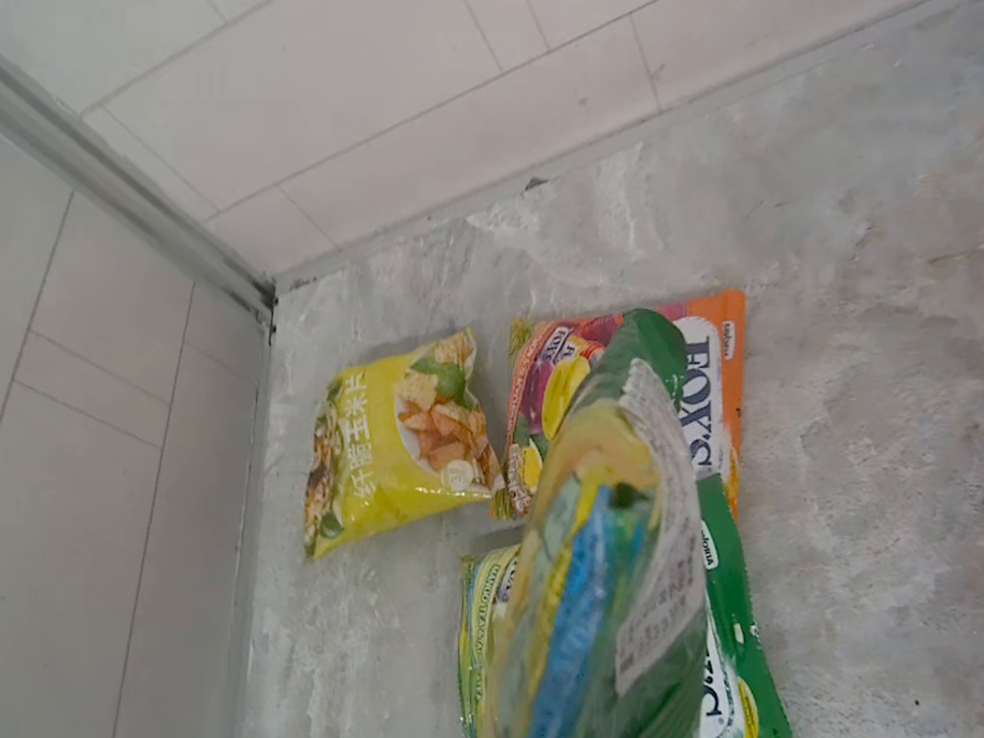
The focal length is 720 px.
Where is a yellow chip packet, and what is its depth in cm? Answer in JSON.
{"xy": [404, 456], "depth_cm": 45.8}
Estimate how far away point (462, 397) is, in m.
0.480
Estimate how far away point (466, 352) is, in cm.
50.1
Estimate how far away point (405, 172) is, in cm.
60.3
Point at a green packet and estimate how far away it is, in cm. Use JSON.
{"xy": [742, 729], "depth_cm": 33.6}
